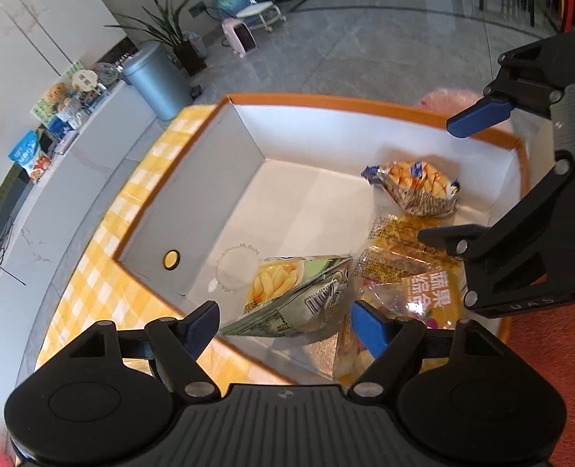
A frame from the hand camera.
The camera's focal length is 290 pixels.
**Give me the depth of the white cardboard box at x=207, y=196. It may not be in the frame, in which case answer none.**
roughly 29.5 centimeters

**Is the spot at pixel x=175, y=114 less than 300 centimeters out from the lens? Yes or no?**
yes

